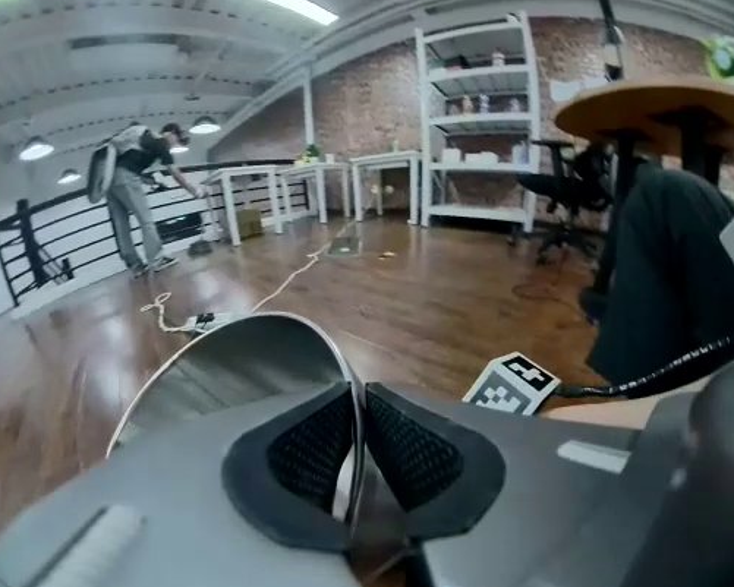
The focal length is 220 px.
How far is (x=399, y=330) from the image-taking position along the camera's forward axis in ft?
2.300

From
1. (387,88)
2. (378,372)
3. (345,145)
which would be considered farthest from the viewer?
(345,145)

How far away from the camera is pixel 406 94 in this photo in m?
2.080

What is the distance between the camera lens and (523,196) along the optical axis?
6.308ft

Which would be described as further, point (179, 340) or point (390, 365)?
point (179, 340)

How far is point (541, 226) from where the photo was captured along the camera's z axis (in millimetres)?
1833

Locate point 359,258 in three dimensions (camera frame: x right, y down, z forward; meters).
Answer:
(-0.044, -0.215, 1.329)

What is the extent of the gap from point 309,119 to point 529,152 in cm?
315.0

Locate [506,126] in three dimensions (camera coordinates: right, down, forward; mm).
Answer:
(1314, -1512, 1522)

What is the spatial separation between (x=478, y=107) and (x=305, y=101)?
2637mm

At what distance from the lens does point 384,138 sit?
2.491 m

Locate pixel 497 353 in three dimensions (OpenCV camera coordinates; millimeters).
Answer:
(367, 174, 570)

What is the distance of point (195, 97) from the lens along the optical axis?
91.28 inches

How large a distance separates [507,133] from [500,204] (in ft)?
2.472

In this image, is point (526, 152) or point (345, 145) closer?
point (526, 152)

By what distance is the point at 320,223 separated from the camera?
8.555ft

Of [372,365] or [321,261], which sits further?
[321,261]

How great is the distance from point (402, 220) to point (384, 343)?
202.5cm

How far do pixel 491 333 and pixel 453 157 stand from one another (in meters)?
1.826

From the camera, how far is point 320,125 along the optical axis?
2.896 metres

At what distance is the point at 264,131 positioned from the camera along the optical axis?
360.9 centimetres

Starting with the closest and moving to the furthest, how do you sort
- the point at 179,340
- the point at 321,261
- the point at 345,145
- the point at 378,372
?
the point at 378,372, the point at 179,340, the point at 321,261, the point at 345,145

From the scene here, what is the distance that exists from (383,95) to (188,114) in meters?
5.235
